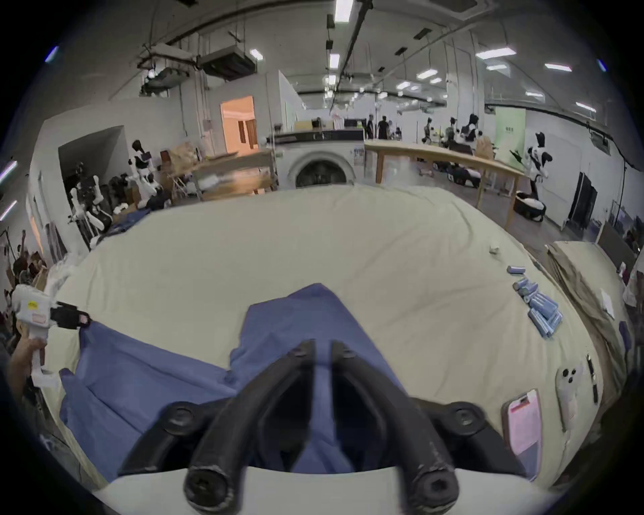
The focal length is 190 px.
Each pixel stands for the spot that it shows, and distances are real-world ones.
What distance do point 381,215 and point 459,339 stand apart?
40.6cm

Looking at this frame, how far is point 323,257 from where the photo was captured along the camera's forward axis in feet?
1.295

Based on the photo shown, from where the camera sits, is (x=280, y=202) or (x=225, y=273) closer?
(x=225, y=273)

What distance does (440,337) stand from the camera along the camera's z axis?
22.9 centimetres

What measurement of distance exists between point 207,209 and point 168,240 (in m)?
0.264

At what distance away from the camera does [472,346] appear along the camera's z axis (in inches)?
8.11

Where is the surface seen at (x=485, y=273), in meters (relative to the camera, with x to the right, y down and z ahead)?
(0.364, 0.034, 0.321)

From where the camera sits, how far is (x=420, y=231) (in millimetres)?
461

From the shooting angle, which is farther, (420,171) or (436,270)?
(420,171)

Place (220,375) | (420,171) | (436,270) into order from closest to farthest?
(220,375)
(436,270)
(420,171)

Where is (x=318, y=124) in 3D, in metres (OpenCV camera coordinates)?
(-0.092, -4.023, 4.854)

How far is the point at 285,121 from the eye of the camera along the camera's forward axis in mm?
5113

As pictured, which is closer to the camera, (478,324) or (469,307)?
(478,324)

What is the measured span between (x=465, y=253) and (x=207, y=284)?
58.4cm

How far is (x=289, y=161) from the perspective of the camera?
3.700 ft

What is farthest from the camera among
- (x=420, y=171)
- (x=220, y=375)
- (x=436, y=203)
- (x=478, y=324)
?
(x=420, y=171)

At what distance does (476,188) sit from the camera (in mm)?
2879

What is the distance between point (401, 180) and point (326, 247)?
3.387 metres

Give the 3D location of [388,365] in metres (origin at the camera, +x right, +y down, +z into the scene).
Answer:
(0.084, 0.137, 0.208)

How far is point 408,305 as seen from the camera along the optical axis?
0.924 ft

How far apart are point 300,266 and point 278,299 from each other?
0.099 m

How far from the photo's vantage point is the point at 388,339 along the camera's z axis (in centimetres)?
23.9

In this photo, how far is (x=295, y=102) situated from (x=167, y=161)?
499.5 cm
